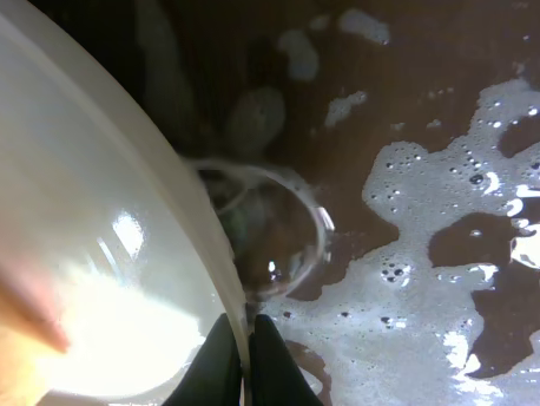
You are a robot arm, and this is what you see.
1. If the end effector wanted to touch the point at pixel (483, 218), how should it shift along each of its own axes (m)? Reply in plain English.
0.045 m right, 0.037 m up and 0.009 m back to reach the point at pixel (483, 218).
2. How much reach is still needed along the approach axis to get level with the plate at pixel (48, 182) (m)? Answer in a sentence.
It's 0.008 m.
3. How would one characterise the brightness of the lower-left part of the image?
Very bright and overexposed
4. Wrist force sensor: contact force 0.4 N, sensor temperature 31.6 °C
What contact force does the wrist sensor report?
0.4 N
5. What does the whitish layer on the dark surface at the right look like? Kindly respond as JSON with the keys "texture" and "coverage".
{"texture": "bubbly foam", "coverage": "irregular patches"}
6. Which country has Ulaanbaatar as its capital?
Ulaanbaatar is the capital of Mongolia.
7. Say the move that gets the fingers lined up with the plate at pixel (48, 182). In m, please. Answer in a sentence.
Move the gripper 0.044 m left and 0.037 m up.
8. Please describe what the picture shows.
A dark gripper tip holds the rim of a shiny, pale dish close to the camera, above a dark brown surface covered with patches of soapy foam, with a clear, round-rimmed object partly hidden behind the dish.
